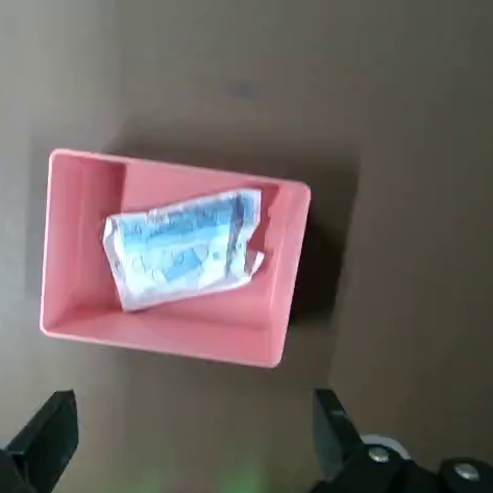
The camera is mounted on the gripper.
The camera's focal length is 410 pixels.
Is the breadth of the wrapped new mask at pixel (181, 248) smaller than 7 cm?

No

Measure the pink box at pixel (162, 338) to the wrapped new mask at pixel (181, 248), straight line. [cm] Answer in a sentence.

Going straight from the pink box at pixel (162, 338) to the wrapped new mask at pixel (181, 248) covers 12.8 cm.

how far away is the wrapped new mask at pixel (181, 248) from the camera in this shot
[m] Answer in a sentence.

The wrapped new mask at pixel (181, 248) sits 0.578 m from the camera.

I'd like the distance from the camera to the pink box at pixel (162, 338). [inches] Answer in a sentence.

The pink box at pixel (162, 338) lies at roughly 22.0 in from the camera.

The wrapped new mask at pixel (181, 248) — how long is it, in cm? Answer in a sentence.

Judging from the image, the wrapped new mask at pixel (181, 248) is about 21.3 cm long.

